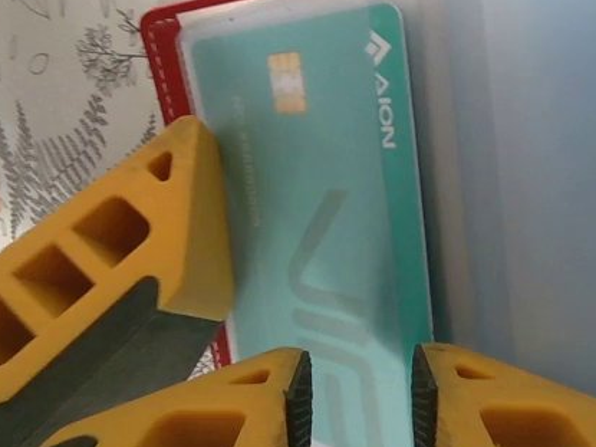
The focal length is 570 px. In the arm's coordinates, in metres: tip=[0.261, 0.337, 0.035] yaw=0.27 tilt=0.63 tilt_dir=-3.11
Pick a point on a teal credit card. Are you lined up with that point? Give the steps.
Teal credit card: pixel (305, 102)
Going straight down, the gripper lands at: (398, 339)
Gap right in the image: about -0.022 m
Gap up in the image: about 0.040 m
Image right, in the arm's axes = (cos(yaw), sin(yaw)) = (cos(0.27), sin(0.27)) = (0.964, 0.267)
Image up, in the arm's axes = (-sin(yaw), cos(yaw)) = (-0.267, 0.964)
Move = gap right * image right + gap up * image up = -0.022 * (0.964, 0.267) + 0.040 * (-0.267, 0.964) = (-0.032, 0.033) m
Goal = tip + move = (0.261, 0.337) + (-0.032, 0.033) = (0.229, 0.370) m
Distance to move = sqrt((-0.032)^2 + 0.033^2) = 0.046 m
Lined up (within 0.02 m)? 0.046 >= 0.02, so no
